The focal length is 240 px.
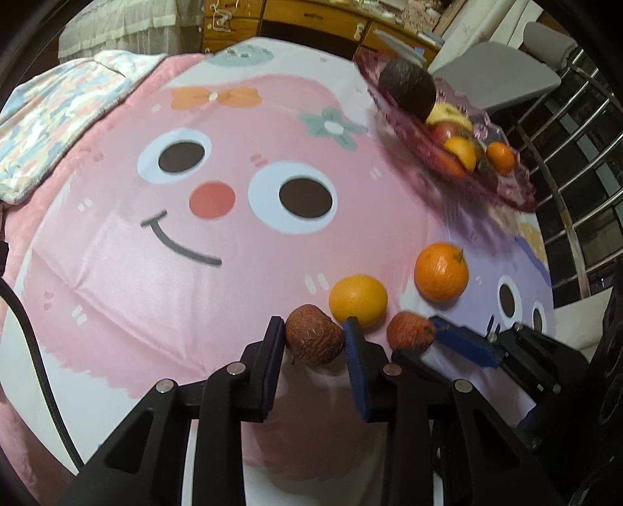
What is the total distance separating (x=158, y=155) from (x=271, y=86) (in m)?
0.16

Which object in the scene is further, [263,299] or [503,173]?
[503,173]

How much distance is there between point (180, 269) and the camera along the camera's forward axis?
5.31 inches

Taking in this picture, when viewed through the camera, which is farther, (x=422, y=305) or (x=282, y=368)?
(x=422, y=305)

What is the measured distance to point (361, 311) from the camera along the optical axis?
12.6cm

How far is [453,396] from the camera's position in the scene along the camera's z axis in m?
0.06

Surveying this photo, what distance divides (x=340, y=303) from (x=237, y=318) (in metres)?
0.06

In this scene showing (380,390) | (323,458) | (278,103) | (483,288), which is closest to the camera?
(380,390)

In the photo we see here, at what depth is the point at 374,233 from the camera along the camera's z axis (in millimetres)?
180

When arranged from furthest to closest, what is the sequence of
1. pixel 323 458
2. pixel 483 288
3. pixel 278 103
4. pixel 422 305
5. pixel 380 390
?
1. pixel 278 103
2. pixel 483 288
3. pixel 422 305
4. pixel 323 458
5. pixel 380 390

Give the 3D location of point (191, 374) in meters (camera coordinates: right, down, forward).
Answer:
(-0.068, 0.063, 0.115)

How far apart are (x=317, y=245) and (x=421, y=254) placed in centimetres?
7.7

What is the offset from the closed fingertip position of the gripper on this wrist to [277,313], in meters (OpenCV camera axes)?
(-0.019, -0.005, 0.011)

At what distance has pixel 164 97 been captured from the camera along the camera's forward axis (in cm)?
18.7

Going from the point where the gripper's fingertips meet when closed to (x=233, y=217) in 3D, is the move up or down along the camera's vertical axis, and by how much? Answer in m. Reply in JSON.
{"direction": "up", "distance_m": 0.066}

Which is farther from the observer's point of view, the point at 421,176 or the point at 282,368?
the point at 421,176

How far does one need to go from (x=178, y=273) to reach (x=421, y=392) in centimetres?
14.2

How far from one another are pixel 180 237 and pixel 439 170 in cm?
22.2

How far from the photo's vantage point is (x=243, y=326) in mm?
133

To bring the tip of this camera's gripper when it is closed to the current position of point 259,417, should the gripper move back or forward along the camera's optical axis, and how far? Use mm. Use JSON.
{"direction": "back", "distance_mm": 64}

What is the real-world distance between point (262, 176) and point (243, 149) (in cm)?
3.5

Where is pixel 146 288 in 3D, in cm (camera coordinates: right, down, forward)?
(-10.3, 1.5, 12.5)

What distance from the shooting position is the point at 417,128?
0.470 ft

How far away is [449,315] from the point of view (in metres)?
0.17

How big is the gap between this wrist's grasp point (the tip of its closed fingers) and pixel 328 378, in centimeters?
3.6

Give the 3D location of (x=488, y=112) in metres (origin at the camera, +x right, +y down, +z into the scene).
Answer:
(0.430, -0.365, 0.367)

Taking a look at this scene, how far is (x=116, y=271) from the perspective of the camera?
122mm
